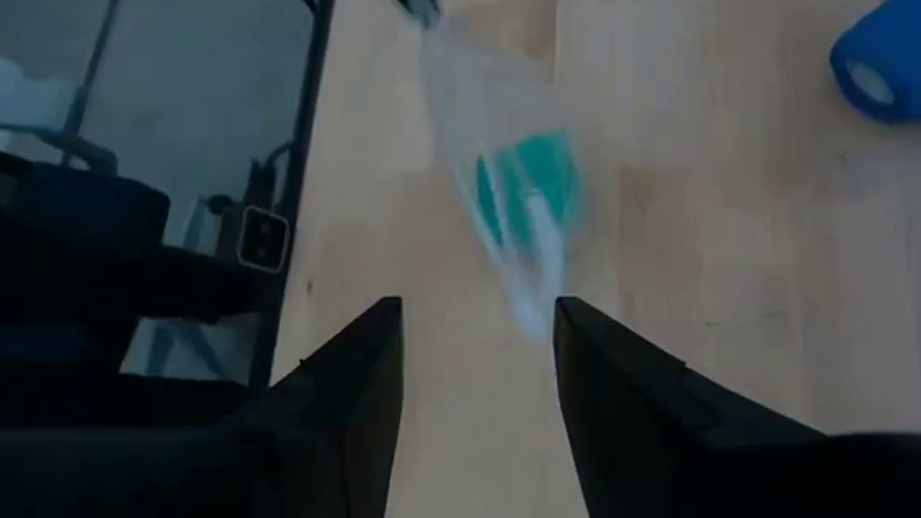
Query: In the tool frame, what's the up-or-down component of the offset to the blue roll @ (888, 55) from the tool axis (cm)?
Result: up 4.3 cm
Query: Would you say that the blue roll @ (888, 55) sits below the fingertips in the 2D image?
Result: no
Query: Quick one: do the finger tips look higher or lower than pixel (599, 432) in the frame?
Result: higher
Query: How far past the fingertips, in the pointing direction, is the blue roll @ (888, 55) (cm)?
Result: 15.5 cm
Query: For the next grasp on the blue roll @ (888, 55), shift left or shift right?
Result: right
